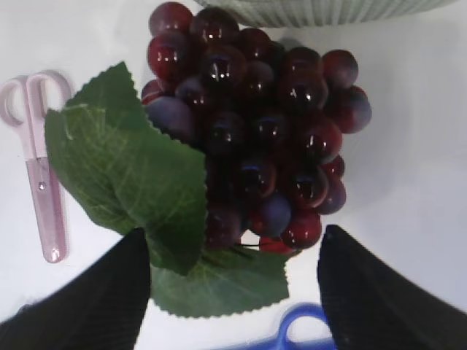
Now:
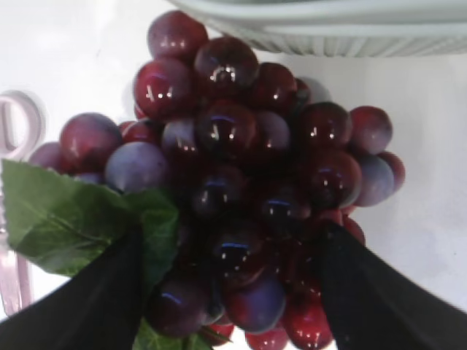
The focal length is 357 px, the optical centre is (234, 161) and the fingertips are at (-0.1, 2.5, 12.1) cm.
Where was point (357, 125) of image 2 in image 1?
[331, 66]
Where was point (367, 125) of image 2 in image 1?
[338, 65]
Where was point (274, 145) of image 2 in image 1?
[263, 83]
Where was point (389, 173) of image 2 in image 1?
[362, 104]
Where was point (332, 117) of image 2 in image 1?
[306, 58]
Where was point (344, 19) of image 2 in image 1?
out of view
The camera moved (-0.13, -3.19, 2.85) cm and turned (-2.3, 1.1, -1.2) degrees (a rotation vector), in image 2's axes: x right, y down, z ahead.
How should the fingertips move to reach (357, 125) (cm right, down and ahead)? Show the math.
In image 1: (331, 66)
Lens distortion: small
With the camera's turn undone = (331, 66) rotated by (2.3, -1.1, 1.2) degrees = (327, 53)
Parallax in y = 53 - 125 = -72 px
Pixels from centre = 53 - 161 = -108 px
Depth = (focal length * move down - pixels from centre * move ahead) / parallax = (357 * (-3.19) - (-108) * 2.85) / (-72) = (-1138.83 - (-307.8)) / (-72) = -831.03 / (-72) = 11.5 cm
Right of the camera = (x - centre x) * depth / focal length = (357 - 234) * 11.5 / 357 = 4.0 cm
Down from the camera = (y - centre y) * depth / focal length = (125 - 161) * 11.5 / 357 = -1.2 cm
From the fingertips = (right, down, depth) - fingertips = (4.0, -1.2, 11.5) - (-0.1, 2.5, 12.1) = (4.1, -3.7, -0.6) cm
Between the fingers? no
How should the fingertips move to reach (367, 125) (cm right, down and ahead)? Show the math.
In image 1: (338, 65)
Lens distortion: small
With the camera's turn undone = (338, 65) rotated by (2.3, -1.1, 1.2) degrees = (334, 52)
Parallax in y = 52 - 125 = -73 px
Pixels from centre = 52 - 161 = -109 px
Depth = (focal length * move down - pixels from centre * move ahead) / parallax = (357 * (-3.19) - (-109) * 2.85) / (-73) = (-1138.83 - (-310.65)) / (-73) = -828.18 / (-73) = 11.3 cm
Right of the camera = (x - centre x) * depth / focal length = (367 - 234) * 11.3 / 357 = 4.2 cm
Down from the camera = (y - centre y) * depth / focal length = (125 - 161) * 11.3 / 357 = -1.1 cm
From the fingertips = (right, down, depth) - fingertips = (4.2, -1.1, 11.3) - (-0.1, 2.5, 12.1) = (4.3, -3.6, -0.8) cm
Between the fingers? no
